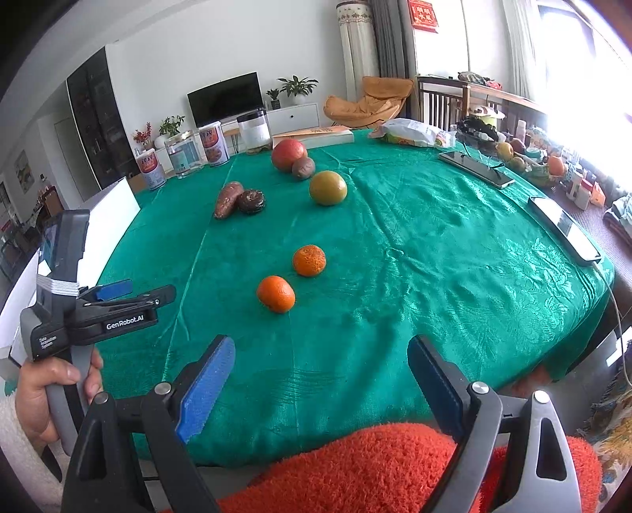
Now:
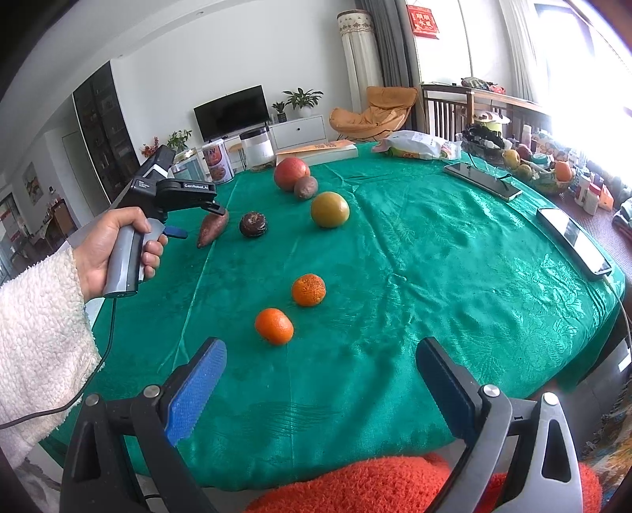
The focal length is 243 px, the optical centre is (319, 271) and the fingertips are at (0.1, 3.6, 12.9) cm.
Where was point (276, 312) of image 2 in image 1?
[278, 279]
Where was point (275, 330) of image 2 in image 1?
[278, 296]
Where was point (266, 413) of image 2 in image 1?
[269, 381]
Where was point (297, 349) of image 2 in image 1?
[299, 316]
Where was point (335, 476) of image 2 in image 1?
[342, 443]
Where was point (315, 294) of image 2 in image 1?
[316, 263]
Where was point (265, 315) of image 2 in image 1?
[267, 282]
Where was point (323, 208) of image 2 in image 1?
[322, 185]
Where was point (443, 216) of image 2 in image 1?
[438, 198]
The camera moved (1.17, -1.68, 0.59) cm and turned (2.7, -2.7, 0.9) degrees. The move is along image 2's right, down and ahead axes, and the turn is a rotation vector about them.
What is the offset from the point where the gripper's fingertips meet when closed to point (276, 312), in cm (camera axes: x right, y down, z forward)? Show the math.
In image 1: (278, 279)
Lens distortion: small
Without the rotation = (278, 279) rotated by (-2.7, 2.7, -0.9) degrees = (290, 291)
Parallax in y = 291 - 312 = -21 px
Pixels from centre = 291 - 271 = 20 px
Depth = (focal length * move down - pixels from centre * move ahead) / parallax = (243 * (-1.68) - 20 * 0.59) / (-21) = (-408.24 - 11.8) / (-21) = -420.04 / (-21) = 20.0 cm
Right of the camera = (x - centre x) * depth / focal length = (276 - 319) * 20.0 / 243 = -3.5 cm
Down from the camera = (y - centre y) * depth / focal length = (312 - 271) * 20.0 / 243 = 3.4 cm
Offset = (right, down, depth) - fingertips = (-3.5, 3.4, 20.0) - (0.1, 3.6, 12.9) = (-3.6, -0.2, 7.1) cm
Between the fingers? no
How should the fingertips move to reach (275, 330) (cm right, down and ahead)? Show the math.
In image 1: (278, 296)
Lens distortion: small
Without the rotation = (278, 296) rotated by (-2.7, 2.7, -0.9) degrees = (290, 308)
Parallax in y = 308 - 330 = -22 px
Pixels from centre = 308 - 271 = 37 px
Depth = (focal length * move down - pixels from centre * move ahead) / parallax = (243 * (-1.68) - 37 * 0.59) / (-22) = (-408.24 - 21.83) / (-22) = -430.07 / (-22) = 19.5 cm
Right of the camera ≈ -3.6 cm
Down from the camera ≈ 4.9 cm
Offset = (right, down, depth) - fingertips = (-3.6, 4.9, 19.5) - (0.1, 3.6, 12.9) = (-3.7, 1.3, 6.6) cm
Between the fingers? no
